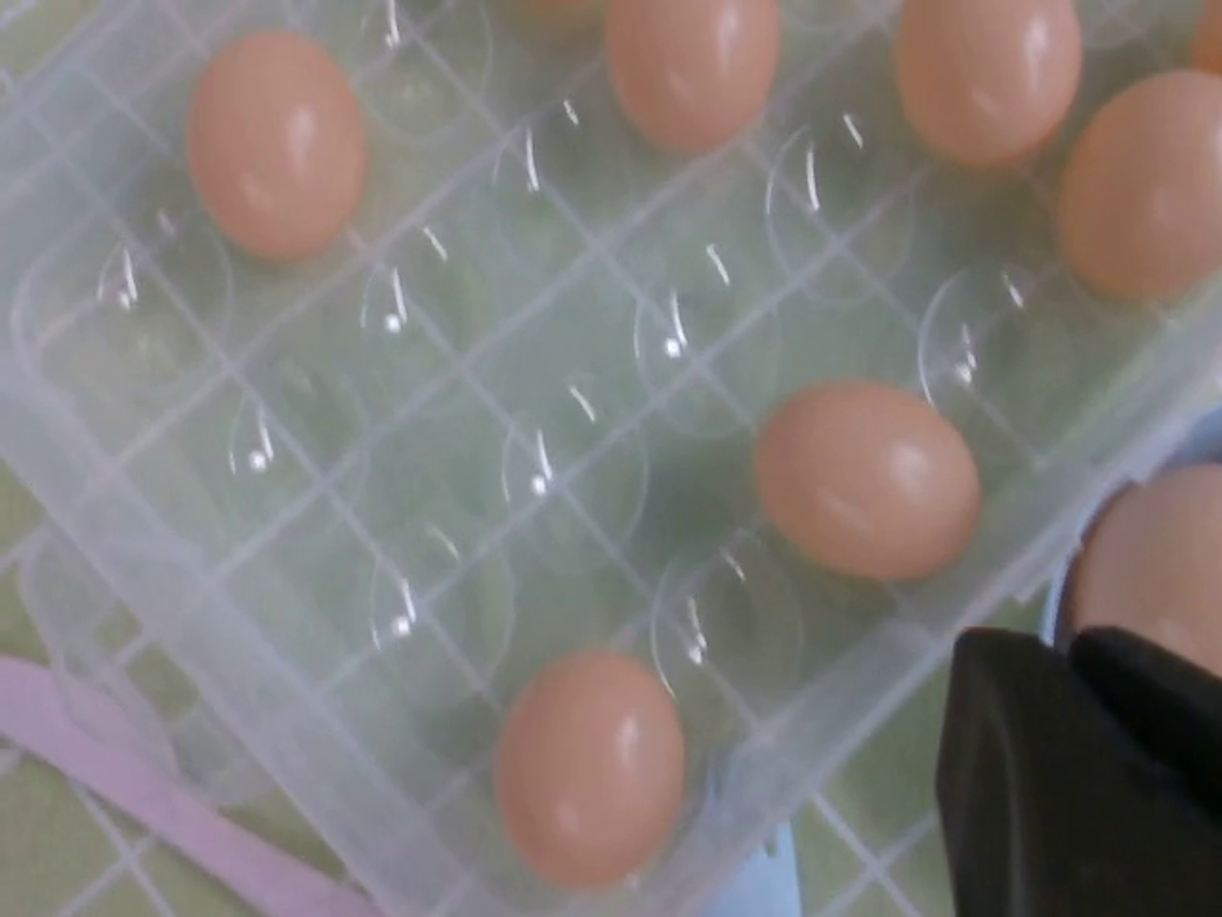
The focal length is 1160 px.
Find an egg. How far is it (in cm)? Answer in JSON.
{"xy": [867, 478], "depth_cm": 25.8}
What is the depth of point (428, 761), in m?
0.304
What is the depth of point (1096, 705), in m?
0.095
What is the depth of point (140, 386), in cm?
32.8
